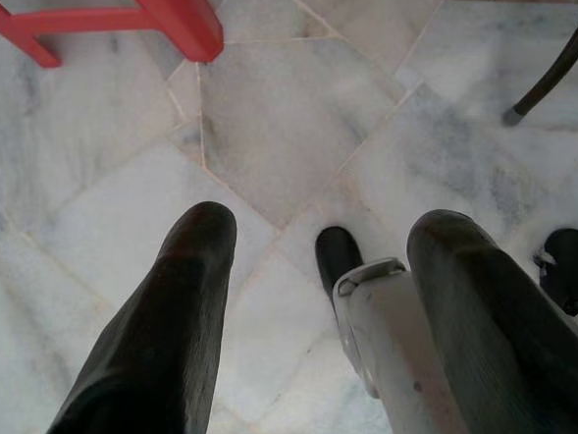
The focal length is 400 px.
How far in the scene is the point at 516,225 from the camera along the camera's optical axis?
0.635 m

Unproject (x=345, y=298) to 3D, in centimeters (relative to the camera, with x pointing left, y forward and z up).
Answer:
(-4.8, 33.9, -7.0)

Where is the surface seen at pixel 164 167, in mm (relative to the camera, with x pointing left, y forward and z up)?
(215, 689, 85)

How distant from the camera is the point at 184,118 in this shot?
0.686 meters

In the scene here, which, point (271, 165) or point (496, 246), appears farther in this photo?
point (271, 165)

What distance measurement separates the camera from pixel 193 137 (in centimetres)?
68.4

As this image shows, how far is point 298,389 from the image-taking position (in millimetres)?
664

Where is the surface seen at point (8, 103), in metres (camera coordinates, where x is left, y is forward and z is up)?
(0.504, 0.720, 0.204)

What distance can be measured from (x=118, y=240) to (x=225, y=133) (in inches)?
10.32

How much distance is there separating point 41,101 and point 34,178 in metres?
0.137

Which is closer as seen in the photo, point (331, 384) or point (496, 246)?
point (496, 246)

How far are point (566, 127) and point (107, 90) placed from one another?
0.768m

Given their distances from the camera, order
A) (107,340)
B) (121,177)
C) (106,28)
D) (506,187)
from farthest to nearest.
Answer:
1. (121,177)
2. (506,187)
3. (106,28)
4. (107,340)

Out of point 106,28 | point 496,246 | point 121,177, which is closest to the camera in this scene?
point 496,246

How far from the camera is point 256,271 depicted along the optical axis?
2.204 feet

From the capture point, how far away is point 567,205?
627mm

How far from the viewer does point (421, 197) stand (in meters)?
0.649

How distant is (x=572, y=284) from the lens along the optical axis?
58.1cm

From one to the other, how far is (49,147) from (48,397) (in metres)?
0.442

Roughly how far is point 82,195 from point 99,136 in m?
0.107

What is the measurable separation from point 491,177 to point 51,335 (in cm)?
79.7

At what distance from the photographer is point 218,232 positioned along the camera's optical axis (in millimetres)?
92

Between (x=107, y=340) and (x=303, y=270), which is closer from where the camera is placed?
(x=107, y=340)
